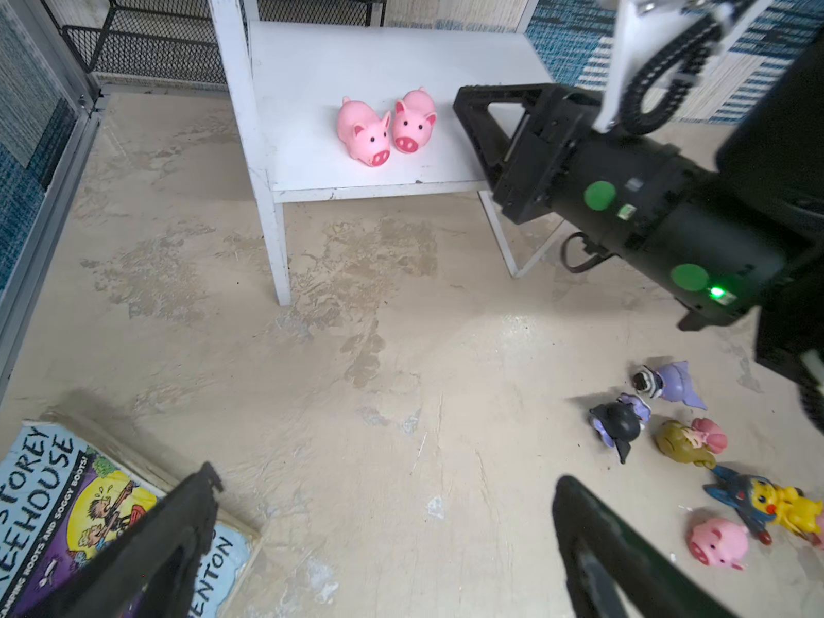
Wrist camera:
Is the pink pig @ 364,127's width under 3 cm?
no
ok so the pink pig @ 364,127 and the purple toy @ 666,382, which one is further away from the camera in this shot
purple toy
